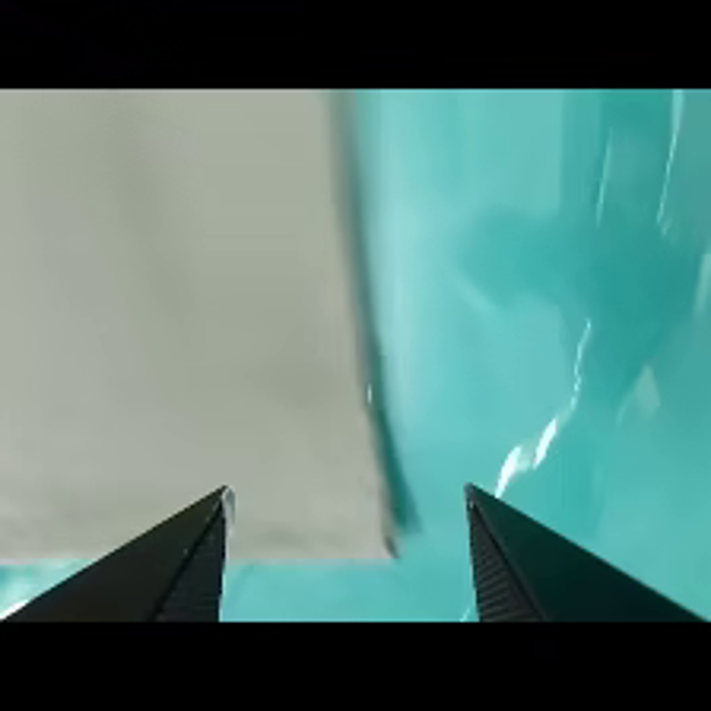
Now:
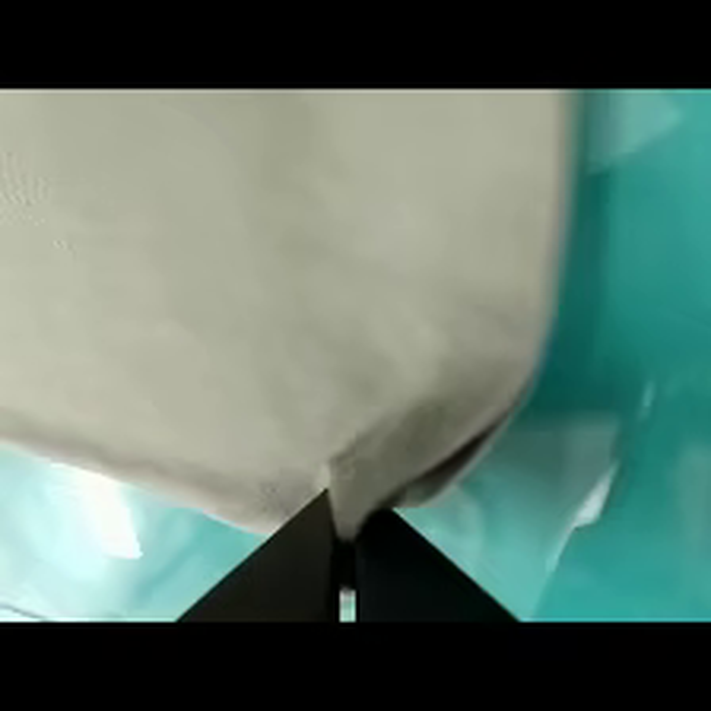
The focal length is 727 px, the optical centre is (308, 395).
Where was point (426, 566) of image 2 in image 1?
on the gripper
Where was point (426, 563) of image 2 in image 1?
on the gripper
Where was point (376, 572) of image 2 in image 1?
on the gripper
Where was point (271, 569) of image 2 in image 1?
on the gripper
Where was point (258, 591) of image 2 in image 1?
on the gripper
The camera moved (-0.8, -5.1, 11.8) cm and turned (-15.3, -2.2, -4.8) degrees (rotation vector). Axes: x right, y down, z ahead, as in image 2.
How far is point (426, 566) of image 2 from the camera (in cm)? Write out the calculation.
Same point in image 1: it moves with the camera, so can't triangulate
Estimated depth ~ 12.1 cm
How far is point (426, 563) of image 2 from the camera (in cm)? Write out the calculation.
Same point in image 1: it moves with the camera, so can't triangulate
Estimated depth ~ 12.3 cm
